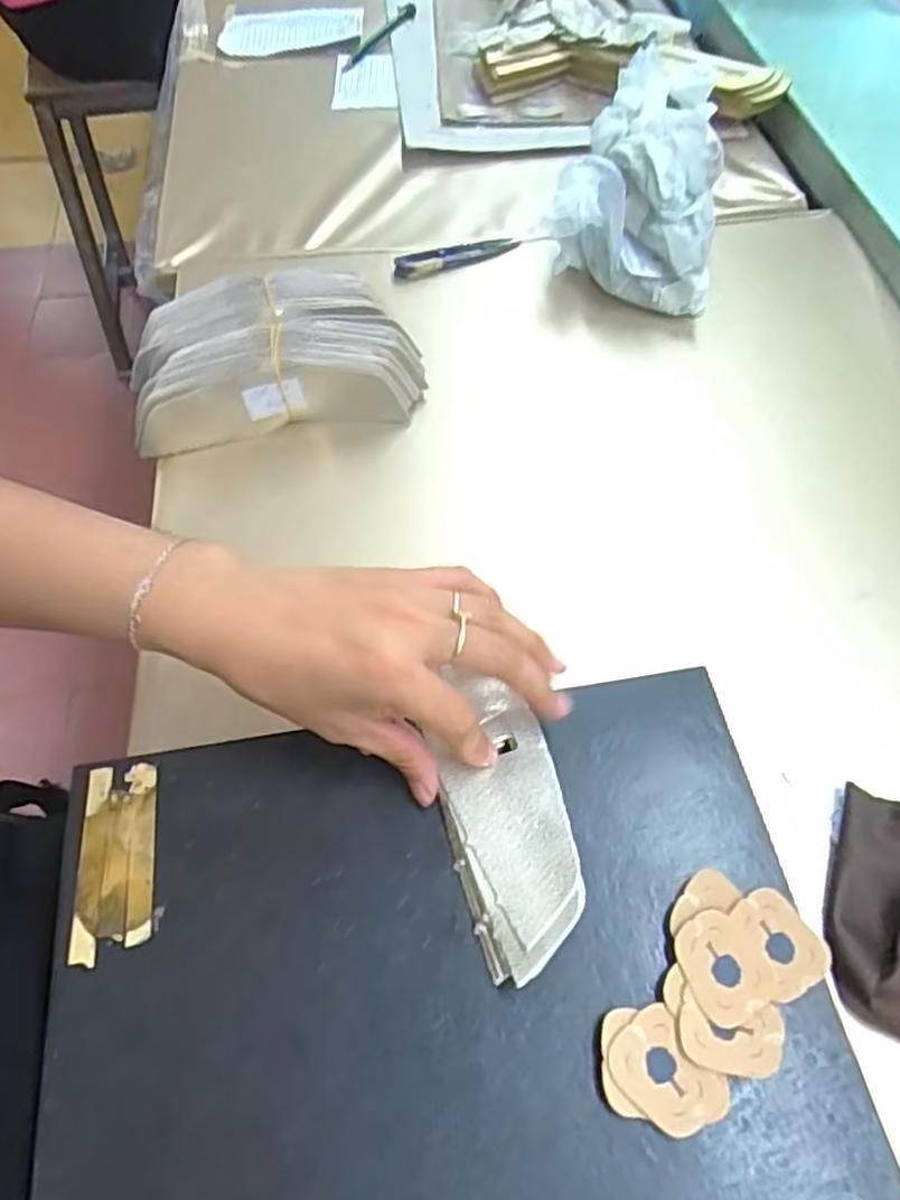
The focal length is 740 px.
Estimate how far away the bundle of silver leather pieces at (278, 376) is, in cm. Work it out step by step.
Edge pixels: (130, 383), (414, 342)
Actual size: about 18.5 cm
Size in the image = sqrt((414 - 130)^2 + (383 - 342)^2) = 287 px
Depth = focal length * actual size / size in the image = 740 * 18.5 / 287 = 47.7 cm
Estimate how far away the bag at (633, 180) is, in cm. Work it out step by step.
Edge pixels: (652, 43), (650, 311)
Actual size: about 19.4 cm
Size in the image = sqrt((652 - 650)^2 + (311 - 43)^2) = 268 px
Depth = focal length * actual size / size in the image = 740 * 19.4 / 268 = 53.6 cm
